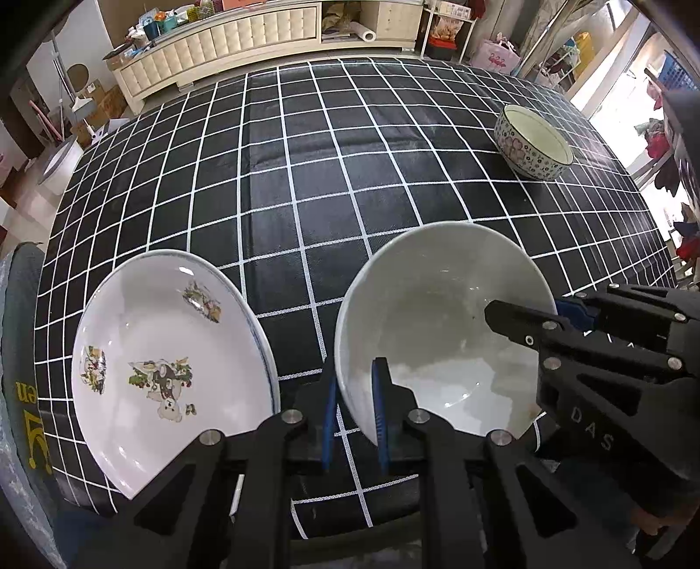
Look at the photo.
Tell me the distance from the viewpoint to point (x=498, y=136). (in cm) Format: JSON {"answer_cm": 22.8}
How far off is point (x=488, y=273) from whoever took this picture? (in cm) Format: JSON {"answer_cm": 12.5}
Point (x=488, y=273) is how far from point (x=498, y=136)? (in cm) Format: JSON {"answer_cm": 21.5}
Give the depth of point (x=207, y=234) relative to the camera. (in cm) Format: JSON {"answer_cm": 20.1}
